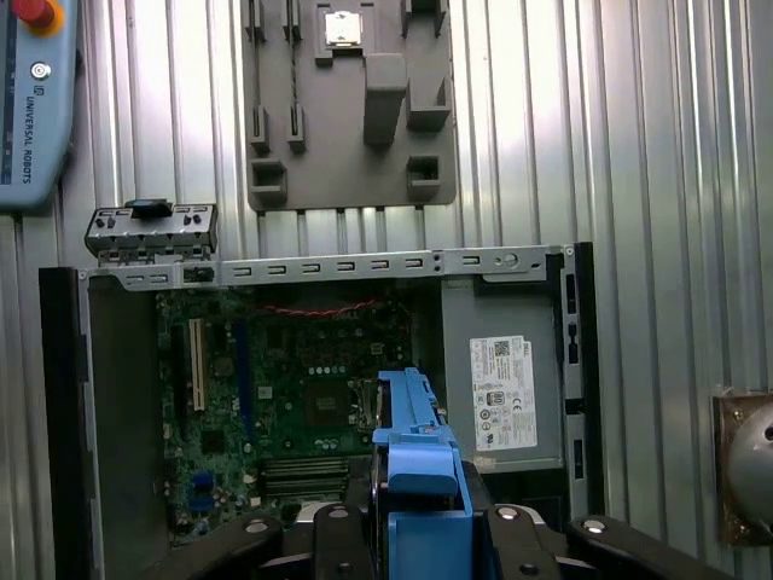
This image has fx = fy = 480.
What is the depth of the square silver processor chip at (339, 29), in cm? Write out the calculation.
Actual span ≈ 3.4 cm
Edge pixels: (326, 29), (361, 29)
Apparent span = 361 - 326 = 35 px
Depth = focal length * actual span / apparent span = 480 * 3.4 / 35 = 46.6 cm
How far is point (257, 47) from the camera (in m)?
0.47
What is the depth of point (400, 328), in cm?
46.3
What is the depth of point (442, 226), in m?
0.49
